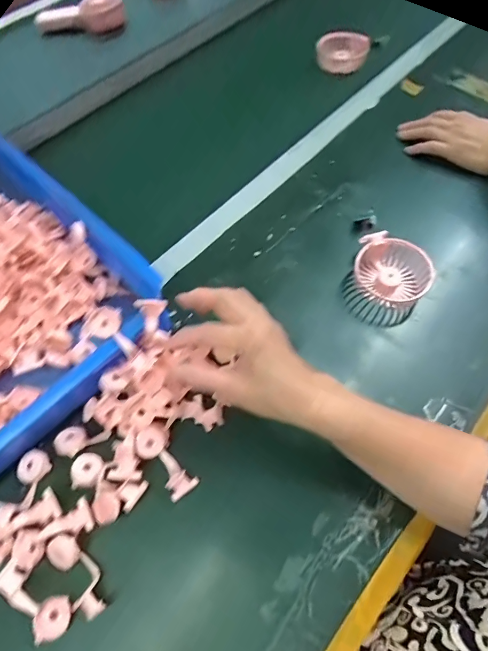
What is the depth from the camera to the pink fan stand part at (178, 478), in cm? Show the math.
Edges: (141, 428), (189, 492)
Physical size across the view ≈ 8.0 cm
Size in the image = √((189 − 141)² + (492 − 428)²) = 80 px
Focal length ≈ 420 px
Distance = focal length × physical size / size in the image = 420 × 8.0 / 80 = 42.0 cm
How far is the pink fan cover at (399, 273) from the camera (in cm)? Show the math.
Edges: (357, 253), (429, 289)
Physical size across the view ≈ 10.1 cm
Size in the image = √((429 − 357)² + (289 − 253)²) = 80 px
Distance = focal length × physical size / size in the image = 420 × 10.1 / 80 = 53.0 cm
